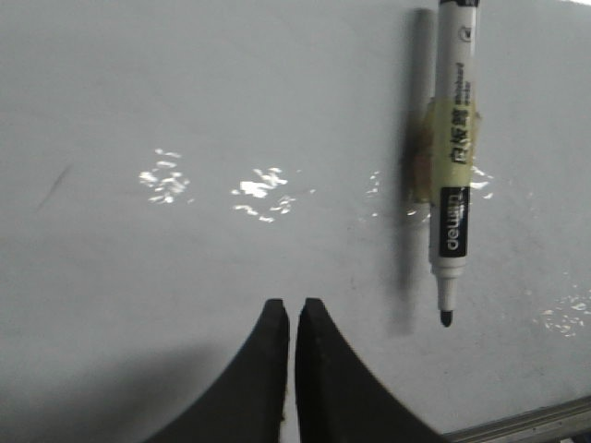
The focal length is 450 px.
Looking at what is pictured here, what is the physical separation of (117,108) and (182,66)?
2.6 cm

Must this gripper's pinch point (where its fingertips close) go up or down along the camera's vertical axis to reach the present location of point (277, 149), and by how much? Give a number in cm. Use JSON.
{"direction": "up", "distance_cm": 5.4}

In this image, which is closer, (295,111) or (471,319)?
(295,111)

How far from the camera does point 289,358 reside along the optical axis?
0.277 feet

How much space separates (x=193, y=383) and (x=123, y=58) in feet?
0.396

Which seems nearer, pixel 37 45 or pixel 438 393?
pixel 37 45

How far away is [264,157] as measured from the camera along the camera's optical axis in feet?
0.565

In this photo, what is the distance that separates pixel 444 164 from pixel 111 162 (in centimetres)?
12.5

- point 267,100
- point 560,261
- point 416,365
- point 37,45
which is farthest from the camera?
point 560,261

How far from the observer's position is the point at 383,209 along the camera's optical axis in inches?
7.66

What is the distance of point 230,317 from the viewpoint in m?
0.177

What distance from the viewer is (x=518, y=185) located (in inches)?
8.68

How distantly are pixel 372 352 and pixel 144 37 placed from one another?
0.512 ft

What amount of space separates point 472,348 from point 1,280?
20.1cm

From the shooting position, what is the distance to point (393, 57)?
0.611ft

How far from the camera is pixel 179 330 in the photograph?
17.1 cm

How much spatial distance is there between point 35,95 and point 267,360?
0.115m

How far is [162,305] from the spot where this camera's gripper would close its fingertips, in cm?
7.0

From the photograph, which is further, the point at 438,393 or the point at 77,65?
the point at 438,393

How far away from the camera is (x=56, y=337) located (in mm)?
154

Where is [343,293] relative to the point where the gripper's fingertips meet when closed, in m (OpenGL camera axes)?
(0.020, -0.006, -0.077)

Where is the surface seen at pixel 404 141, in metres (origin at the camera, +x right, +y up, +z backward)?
(0.046, 0.026, -0.194)

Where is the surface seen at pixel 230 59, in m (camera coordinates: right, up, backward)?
(-0.023, 0.051, -0.163)

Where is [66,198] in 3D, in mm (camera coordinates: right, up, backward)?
(-75, 1, -150)

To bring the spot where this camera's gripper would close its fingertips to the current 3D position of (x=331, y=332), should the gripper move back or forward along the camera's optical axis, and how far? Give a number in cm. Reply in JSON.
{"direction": "back", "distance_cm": 2.1}

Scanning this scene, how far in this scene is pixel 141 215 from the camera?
159mm

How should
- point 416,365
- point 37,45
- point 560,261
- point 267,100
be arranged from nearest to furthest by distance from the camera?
1. point 37,45
2. point 267,100
3. point 416,365
4. point 560,261
